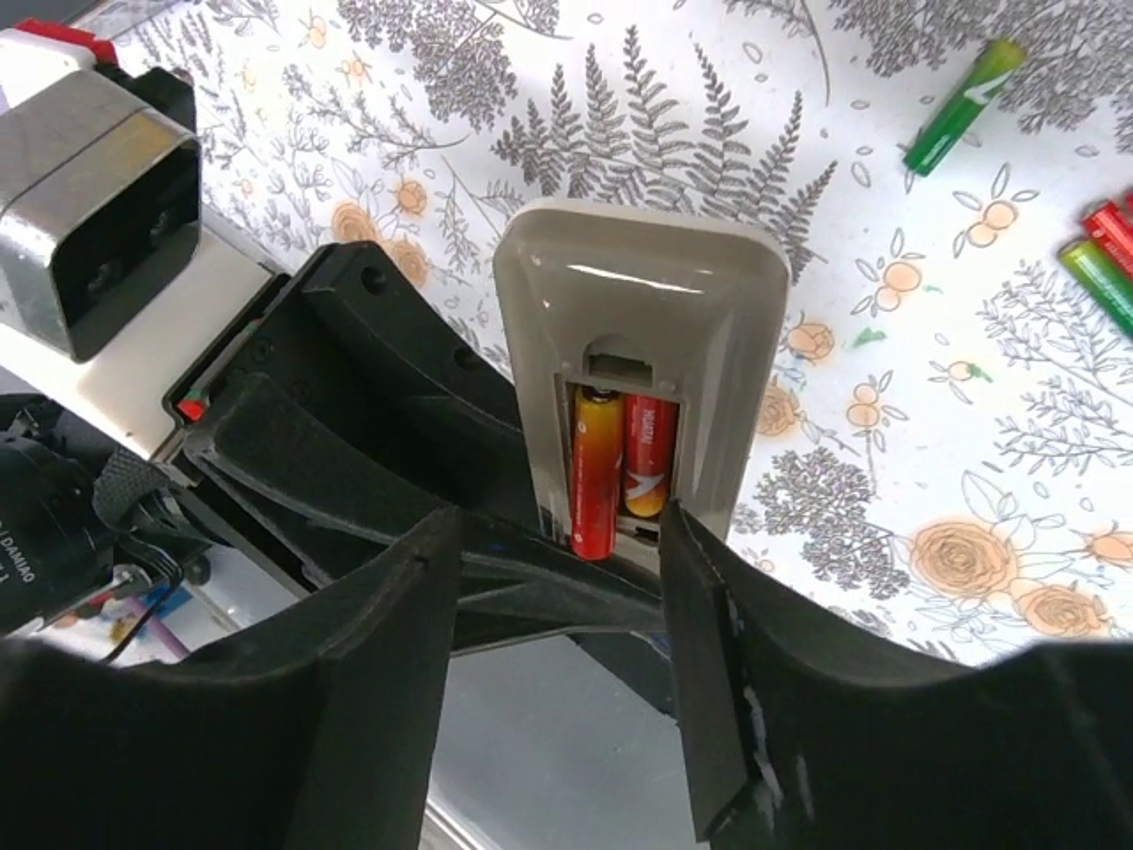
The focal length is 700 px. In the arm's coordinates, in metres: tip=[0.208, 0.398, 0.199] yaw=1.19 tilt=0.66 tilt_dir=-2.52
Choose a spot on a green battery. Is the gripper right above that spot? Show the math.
Green battery: at (1001, 61)
Where the gripper would land: (577, 506)
Gap right in the image ≈ 0.047 m
Gap up in the image ≈ 0.082 m
Image right, in the arm's axes = (cos(yaw), sin(yaw)) = (cos(1.19), sin(1.19)) = (0.372, 0.928)
Image up, in the arm's axes = (-sin(yaw), cos(yaw)) = (-0.928, 0.372)
Move = gap right × image right + gap up × image up = 0.047 × (0.372, 0.928) + 0.082 × (-0.928, 0.372) = (-0.059, 0.074) m
Goal = tip + move = (0.208, 0.398) + (-0.059, 0.074) = (0.149, 0.472) m
Length of the move = √((-0.059)² + 0.074²) = 0.095 m
Lined up (within 0.02 m)? 0.095 ≥ 0.02, so no
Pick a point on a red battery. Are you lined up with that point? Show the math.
Red battery: at (650, 417)
Where the gripper would land: (577, 506)
Gap right in the image ≈ 0.017 m
Gap up in the image ≈ 0.028 m
Image right, in the arm's axes = (cos(yaw), sin(yaw)) = (cos(1.19), sin(1.19)) = (0.372, 0.928)
Image up, in the arm's axes = (-sin(yaw), cos(yaw)) = (-0.928, 0.372)
Move = gap right × image right + gap up × image up = 0.017 × (0.372, 0.928) + 0.028 × (-0.928, 0.372) = (-0.020, 0.026) m
Goal = tip + move = (0.208, 0.398) + (-0.020, 0.026) = (0.188, 0.424) m
Length of the move = √((-0.020)² + 0.026²) = 0.033 m
Lined up (within 0.02 m)? 0.033 ≥ 0.02, so no
